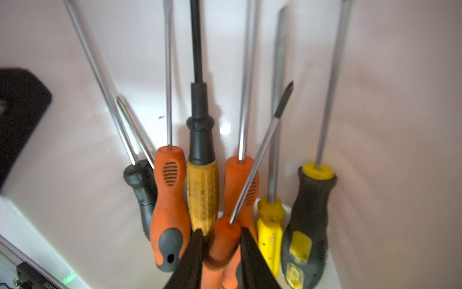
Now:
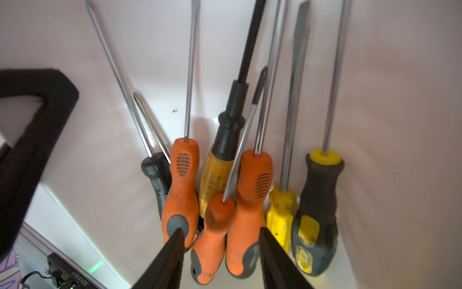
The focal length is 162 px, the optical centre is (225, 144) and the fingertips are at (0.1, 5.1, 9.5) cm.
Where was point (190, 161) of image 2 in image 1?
[177, 170]
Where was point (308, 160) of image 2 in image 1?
[300, 174]
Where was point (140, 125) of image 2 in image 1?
[123, 131]
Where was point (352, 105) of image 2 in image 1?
[342, 119]
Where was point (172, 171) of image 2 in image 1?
[157, 180]
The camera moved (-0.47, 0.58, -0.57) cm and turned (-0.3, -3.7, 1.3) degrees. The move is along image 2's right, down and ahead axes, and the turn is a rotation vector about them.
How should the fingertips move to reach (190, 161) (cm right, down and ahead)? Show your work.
Same point in image 1: (177, 170)
Lens distortion: small
Corrected for the turn = (177, 170) rotated by (0.3, 3.7, -1.3) degrees = (189, 170)
Disparity in y = 170 - 161 = 9 px, too small to triangulate
Estimated depth ≈ 11.6 cm
Right of the camera = (x - centre x) · depth / focal length = (190 - 225) · 11.6 / 162 = -2.5 cm
Down from the camera = (y - centre y) · depth / focal length = (161 - 144) · 11.6 / 162 = 1.2 cm
From the fingertips = (right, down, depth) - fingertips = (-2.5, 1.2, 11.6) - (0.1, 5.1, 9.5) = (-2.6, -3.9, 2.1) cm
Between the fingers? no
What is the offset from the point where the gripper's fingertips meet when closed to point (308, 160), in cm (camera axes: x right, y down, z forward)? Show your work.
Same point in image 1: (300, 174)
Lens distortion: small, but non-square pixels can throw off triangulation
Estimated depth ≈ 10.0 cm
Right of the camera = (x - centre x) · depth / focal length = (308 - 225) · 10.0 / 162 = 5.1 cm
Down from the camera = (y - centre y) · depth / focal length = (160 - 144) · 10.0 / 162 = 1.0 cm
From the fingertips = (right, down, depth) - fingertips = (5.1, 1.0, 10.0) - (0.1, 5.1, 9.5) = (5.0, -4.1, 0.5) cm
Between the fingers? no
